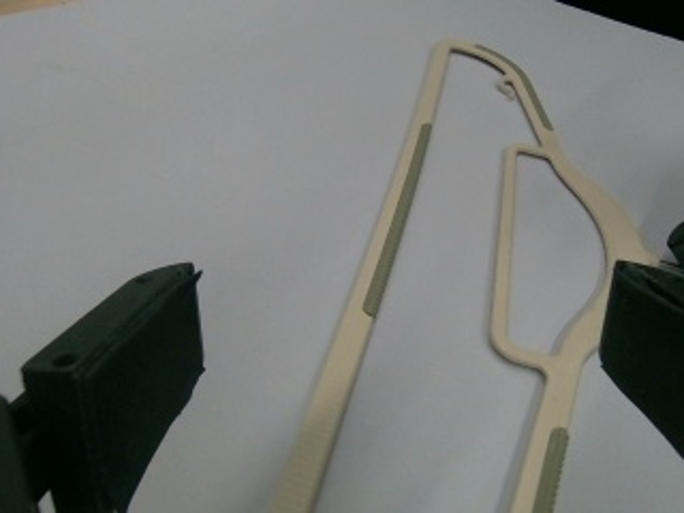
Looking through the camera, the surface at (599, 63) is about 15 inches away.
Looking through the camera, the surface at (526, 263) is about 8 inches away.
The distance between the lens and the surface at (396, 75) is 13 inches.
The estimated distance from the surface at (599, 63) to the surface at (541, 462) is 14 inches.
Along the camera's viewing axis, the surface at (556, 270) is 8 inches out.
The depth of the surface at (541, 462) exceeds that of the surface at (45, 477) by 3 inches.
The distance between the lens and the surface at (454, 195) is 9 inches.
